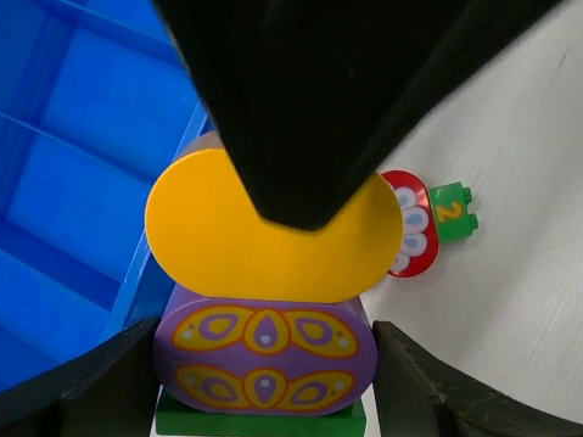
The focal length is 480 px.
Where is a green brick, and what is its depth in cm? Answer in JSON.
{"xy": [175, 419], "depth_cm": 13.9}
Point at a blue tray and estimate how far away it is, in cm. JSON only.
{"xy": [54, 102], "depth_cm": 36.7}
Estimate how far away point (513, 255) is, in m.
0.295
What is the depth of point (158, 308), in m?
0.308
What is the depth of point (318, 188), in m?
0.072
